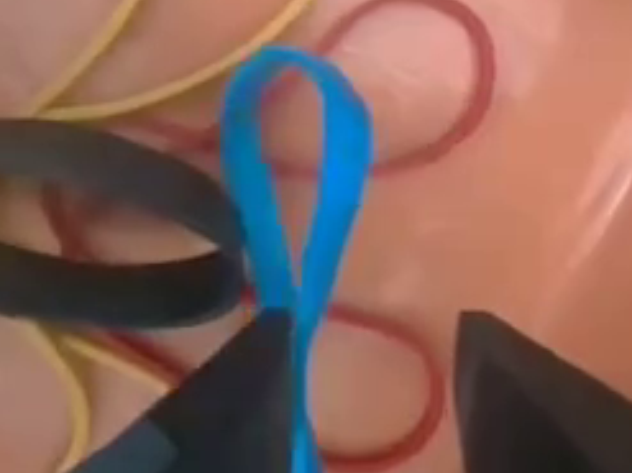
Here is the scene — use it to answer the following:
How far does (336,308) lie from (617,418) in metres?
0.071

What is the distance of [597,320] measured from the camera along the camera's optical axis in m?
0.139

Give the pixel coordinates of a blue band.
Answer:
(303, 451)

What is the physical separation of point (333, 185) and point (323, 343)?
0.028m

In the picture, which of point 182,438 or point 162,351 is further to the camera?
point 162,351

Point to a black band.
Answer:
(6, 221)

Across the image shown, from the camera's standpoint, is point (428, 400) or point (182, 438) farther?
point (428, 400)

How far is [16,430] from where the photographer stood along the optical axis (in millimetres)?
141

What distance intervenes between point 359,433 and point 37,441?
0.055 metres

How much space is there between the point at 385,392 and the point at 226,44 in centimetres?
6.5

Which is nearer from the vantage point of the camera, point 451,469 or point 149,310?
point 149,310

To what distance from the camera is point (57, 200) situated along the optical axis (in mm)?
129

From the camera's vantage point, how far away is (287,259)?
0.446ft

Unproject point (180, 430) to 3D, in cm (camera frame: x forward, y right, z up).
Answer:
(7.0, -1.1, -1.6)

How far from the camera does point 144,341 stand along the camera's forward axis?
13.6cm

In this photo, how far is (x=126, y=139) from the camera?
0.421 ft

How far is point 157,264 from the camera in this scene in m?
0.125

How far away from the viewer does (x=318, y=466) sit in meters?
0.147

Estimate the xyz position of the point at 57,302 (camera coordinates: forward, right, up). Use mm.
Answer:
(119, -37, -9)
